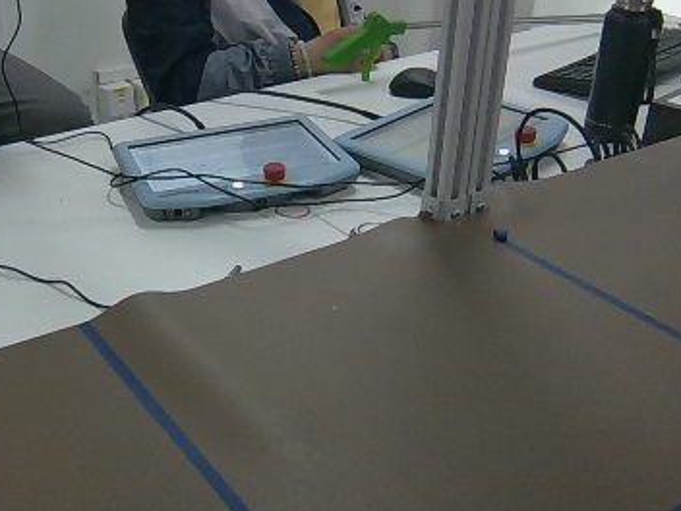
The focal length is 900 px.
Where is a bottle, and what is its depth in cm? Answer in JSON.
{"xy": [621, 84], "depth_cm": 128.2}
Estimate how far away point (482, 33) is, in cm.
79.3
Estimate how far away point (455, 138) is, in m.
0.840
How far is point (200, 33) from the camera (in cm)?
165.5
